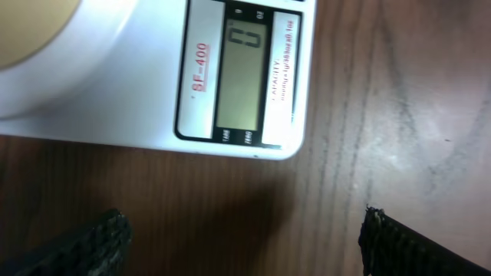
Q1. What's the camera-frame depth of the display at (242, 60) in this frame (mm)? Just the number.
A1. 120

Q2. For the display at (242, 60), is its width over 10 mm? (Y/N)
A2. Y

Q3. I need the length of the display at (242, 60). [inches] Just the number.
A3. 2.0

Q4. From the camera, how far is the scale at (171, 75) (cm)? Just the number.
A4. 11.5

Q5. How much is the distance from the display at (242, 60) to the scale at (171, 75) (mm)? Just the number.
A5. 34

